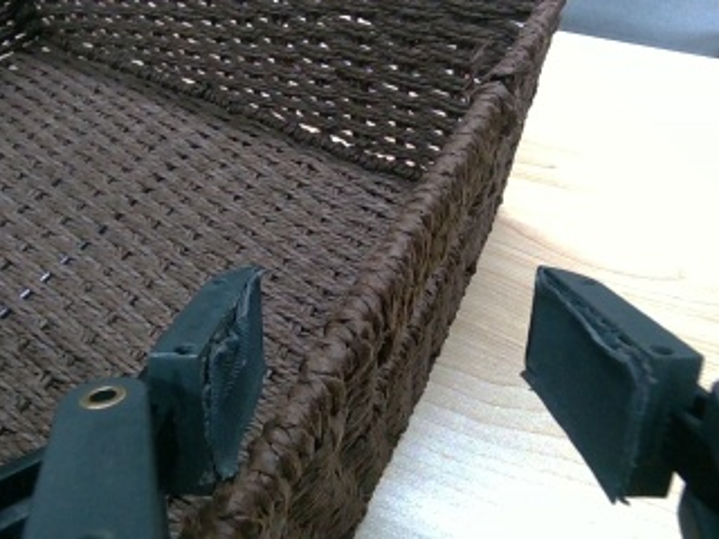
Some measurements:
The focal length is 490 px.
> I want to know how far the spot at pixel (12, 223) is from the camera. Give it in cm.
26.0
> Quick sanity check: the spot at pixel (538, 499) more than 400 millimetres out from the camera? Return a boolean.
False
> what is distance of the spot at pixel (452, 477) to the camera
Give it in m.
0.188
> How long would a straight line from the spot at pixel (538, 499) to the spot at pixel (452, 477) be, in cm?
3.2
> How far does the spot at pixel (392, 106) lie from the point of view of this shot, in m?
0.260
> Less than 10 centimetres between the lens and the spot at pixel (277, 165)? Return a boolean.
False
